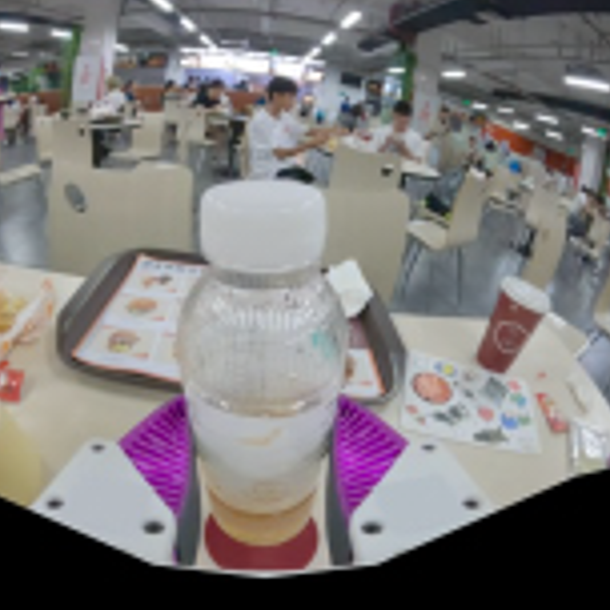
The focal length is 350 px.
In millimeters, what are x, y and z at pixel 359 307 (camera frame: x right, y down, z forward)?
(80, 4, 514)

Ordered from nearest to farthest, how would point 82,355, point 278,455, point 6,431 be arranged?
1. point 278,455
2. point 6,431
3. point 82,355

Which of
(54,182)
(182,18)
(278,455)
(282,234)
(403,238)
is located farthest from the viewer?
(182,18)

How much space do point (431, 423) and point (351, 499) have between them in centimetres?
33.2

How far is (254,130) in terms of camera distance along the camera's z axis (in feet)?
7.448

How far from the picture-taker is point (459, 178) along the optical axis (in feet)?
7.583

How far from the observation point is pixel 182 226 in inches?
27.67

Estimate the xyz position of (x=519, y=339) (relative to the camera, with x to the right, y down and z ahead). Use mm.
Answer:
(306, 58, 428)

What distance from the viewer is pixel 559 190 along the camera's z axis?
199.12 inches

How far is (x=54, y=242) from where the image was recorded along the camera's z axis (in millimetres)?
647

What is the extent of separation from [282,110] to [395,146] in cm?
108.8

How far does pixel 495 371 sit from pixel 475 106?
27.223 ft

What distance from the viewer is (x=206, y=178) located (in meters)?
3.855

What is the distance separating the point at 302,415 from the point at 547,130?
29.108 feet

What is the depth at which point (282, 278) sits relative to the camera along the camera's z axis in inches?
3.56

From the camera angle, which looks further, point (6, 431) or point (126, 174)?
point (126, 174)

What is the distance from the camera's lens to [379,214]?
31.26 inches

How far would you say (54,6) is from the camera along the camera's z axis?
326.3 cm

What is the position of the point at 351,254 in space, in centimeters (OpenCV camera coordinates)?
(10.8, -11.4, 80.3)

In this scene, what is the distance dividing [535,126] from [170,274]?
342.94 inches

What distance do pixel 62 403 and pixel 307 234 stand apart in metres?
0.341

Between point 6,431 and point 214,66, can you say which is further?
point 214,66

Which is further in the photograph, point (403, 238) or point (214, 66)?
point (214, 66)
